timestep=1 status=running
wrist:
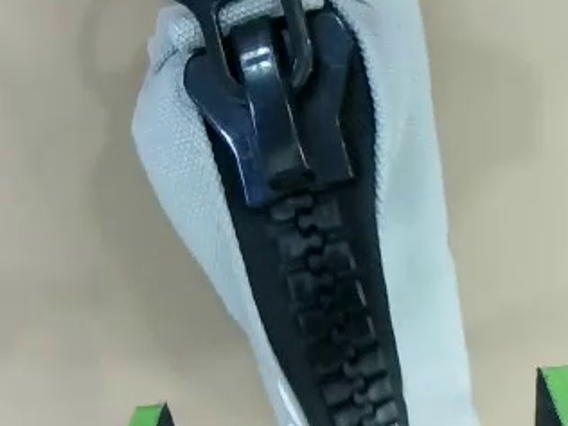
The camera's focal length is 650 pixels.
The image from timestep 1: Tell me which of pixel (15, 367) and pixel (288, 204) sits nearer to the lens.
Pixel (288, 204)
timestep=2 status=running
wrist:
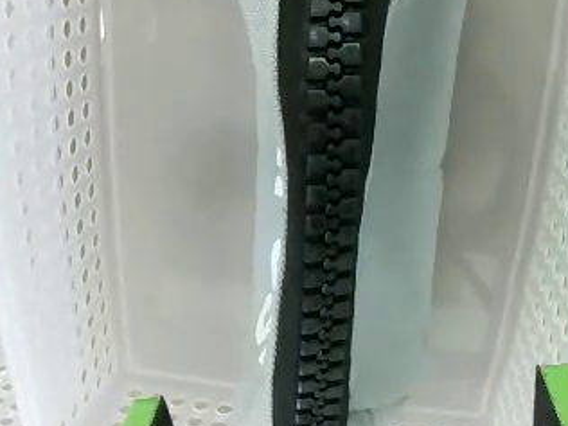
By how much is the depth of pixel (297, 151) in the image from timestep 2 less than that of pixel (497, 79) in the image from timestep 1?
0.035 metres
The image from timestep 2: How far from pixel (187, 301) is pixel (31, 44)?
Roughly 0.141 metres
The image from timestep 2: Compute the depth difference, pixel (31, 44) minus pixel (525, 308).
Roughly -0.042 metres
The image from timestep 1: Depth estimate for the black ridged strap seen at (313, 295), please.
Roughly 0.126 metres
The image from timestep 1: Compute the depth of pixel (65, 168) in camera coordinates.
Roughly 0.215 metres
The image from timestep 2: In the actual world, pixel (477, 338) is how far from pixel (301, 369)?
Roughly 0.127 metres
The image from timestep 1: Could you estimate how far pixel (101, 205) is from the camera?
Roughly 0.223 metres
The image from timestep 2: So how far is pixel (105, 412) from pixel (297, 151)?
Roughly 0.199 metres
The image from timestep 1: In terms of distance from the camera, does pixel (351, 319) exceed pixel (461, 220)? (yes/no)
No
